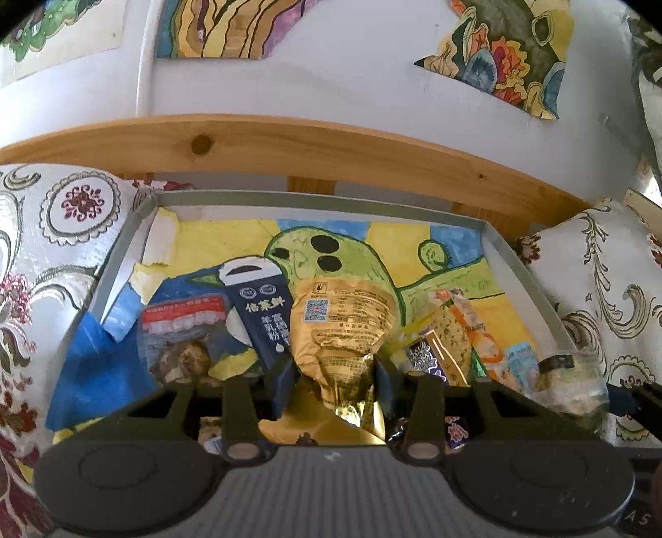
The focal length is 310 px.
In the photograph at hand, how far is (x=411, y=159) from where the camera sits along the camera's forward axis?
27.3cm

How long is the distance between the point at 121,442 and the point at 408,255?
0.876ft

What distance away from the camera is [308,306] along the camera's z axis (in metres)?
0.158

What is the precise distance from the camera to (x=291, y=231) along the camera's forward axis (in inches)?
10.55

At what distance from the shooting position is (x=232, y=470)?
52 mm

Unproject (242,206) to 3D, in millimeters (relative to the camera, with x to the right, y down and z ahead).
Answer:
(-83, -73, 262)

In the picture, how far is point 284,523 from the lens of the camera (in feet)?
0.130

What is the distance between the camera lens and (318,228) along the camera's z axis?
0.906ft

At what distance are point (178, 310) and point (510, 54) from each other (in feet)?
1.532

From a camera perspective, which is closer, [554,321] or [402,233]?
[554,321]

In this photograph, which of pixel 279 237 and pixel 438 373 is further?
pixel 279 237

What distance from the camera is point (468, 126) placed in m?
0.322

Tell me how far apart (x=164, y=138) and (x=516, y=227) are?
1.311 ft

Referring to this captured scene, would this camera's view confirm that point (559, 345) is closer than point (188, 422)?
No

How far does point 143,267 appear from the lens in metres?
0.205

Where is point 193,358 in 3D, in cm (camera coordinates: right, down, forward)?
(-7.9, 4.0, 15.7)

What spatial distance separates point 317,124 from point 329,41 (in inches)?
4.55

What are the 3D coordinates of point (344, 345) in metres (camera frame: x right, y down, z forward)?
(0.005, 0.027, 0.142)

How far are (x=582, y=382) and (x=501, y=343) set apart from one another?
0.093 m

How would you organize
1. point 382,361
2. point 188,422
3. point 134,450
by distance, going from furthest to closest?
point 382,361
point 188,422
point 134,450

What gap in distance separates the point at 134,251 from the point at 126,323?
0.064 m

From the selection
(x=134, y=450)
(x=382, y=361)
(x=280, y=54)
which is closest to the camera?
(x=134, y=450)

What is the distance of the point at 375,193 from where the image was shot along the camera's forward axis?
0.290 meters
